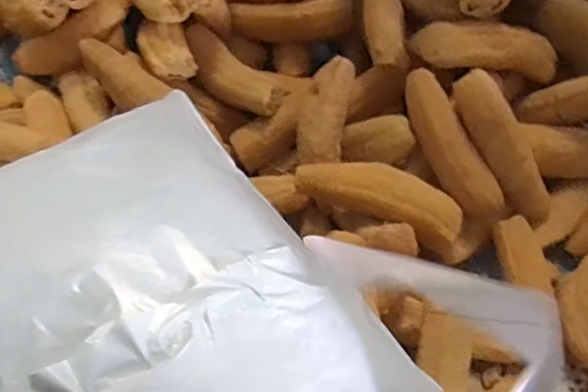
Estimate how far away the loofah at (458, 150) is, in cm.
82.5
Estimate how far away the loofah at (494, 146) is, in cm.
82.5
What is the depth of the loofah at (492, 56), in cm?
88.2
